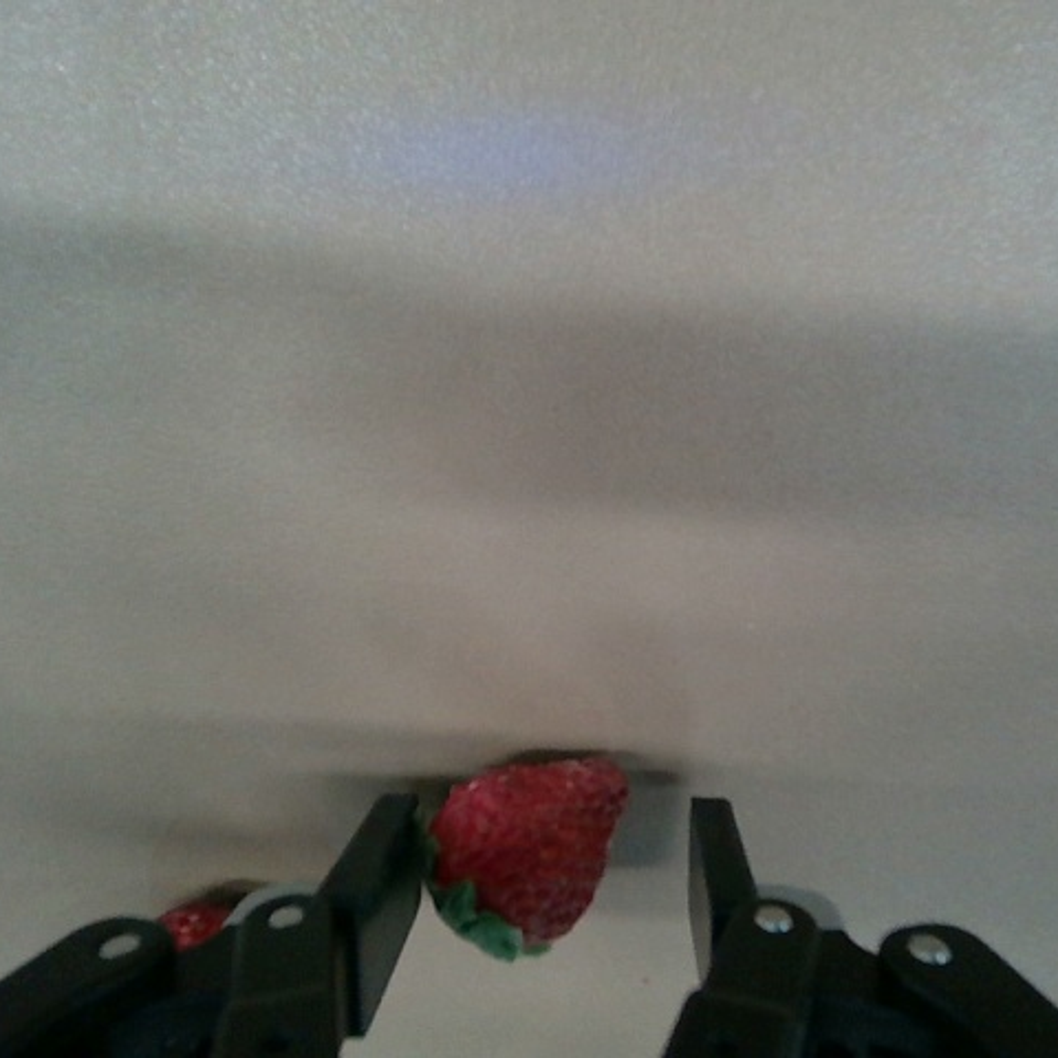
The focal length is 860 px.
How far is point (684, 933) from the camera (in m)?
0.170
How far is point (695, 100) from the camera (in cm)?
12.0
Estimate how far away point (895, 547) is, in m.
0.145
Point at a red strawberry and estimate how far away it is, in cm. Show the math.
Pixel: (519, 836)
Opposite edges: (522, 766), (540, 950)
Size in pixels = √((540 - 522)² + (950 - 766)²) = 185 px
Physical size ≈ 3.0 cm
Depth = focal length × physical size / size in pixels = 860 × 3.0 / 185 = 13.9 cm
